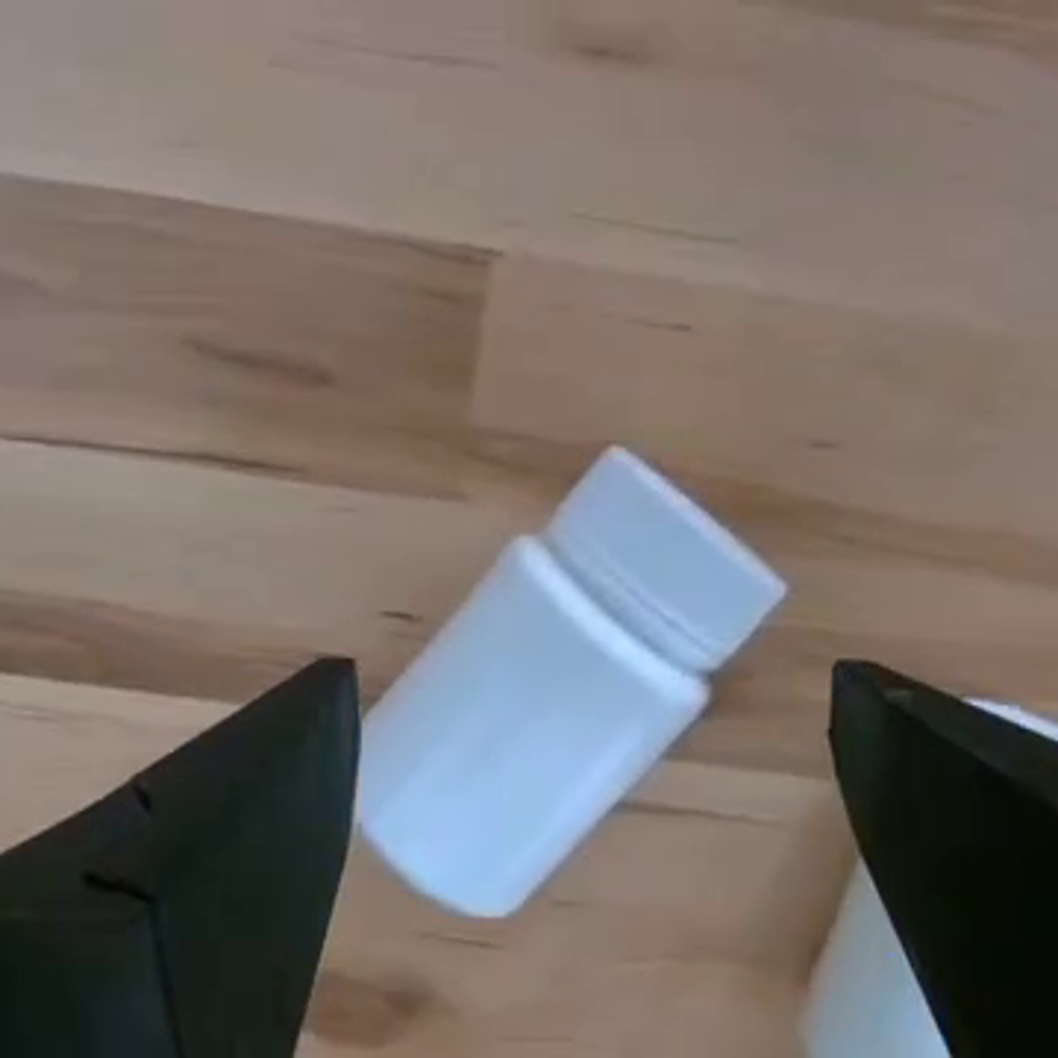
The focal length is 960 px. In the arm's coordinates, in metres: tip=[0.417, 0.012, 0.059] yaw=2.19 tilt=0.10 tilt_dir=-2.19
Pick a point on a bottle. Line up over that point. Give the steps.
Bottle: at (551, 692)
Going straight down, the gripper lands at: (599, 595)
Gap right in the picture ≈ -0.007 m
Gap up in the picture ≈ -0.013 m
Picture right, in the arm's axes = (cos(yaw), sin(yaw)) = (cos(2.19), sin(2.19)) = (-0.580, 0.814)
Picture up, in the arm's axes = (-sin(yaw), cos(yaw)) = (-0.814, -0.580)
Move = gap right * picture right + gap up * picture up = -0.007 * (-0.580, 0.814) + (-0.013) * (-0.814, -0.580) = (0.015, 0.002) m
New position = tip + move = (0.417, 0.012) + (0.015, 0.002) = (0.432, 0.014) m
Distance to move = sqrt(0.015^2 + 0.002^2) = 0.015 m
Already lined up (within 0.02 m)? 0.015 < 0.02, so yes
